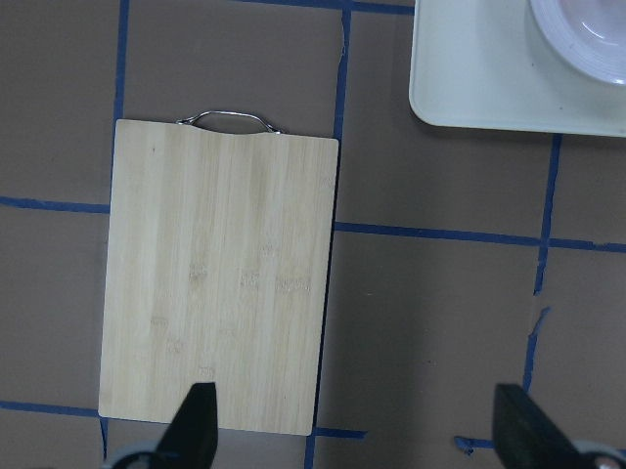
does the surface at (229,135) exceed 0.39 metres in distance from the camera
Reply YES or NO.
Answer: YES
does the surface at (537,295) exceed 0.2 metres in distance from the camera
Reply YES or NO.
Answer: YES
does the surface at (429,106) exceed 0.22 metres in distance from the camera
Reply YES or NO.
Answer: YES
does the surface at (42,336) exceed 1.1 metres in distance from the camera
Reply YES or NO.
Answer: NO
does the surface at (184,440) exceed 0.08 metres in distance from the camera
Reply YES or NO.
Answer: YES
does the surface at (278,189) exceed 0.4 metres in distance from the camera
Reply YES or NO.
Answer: YES
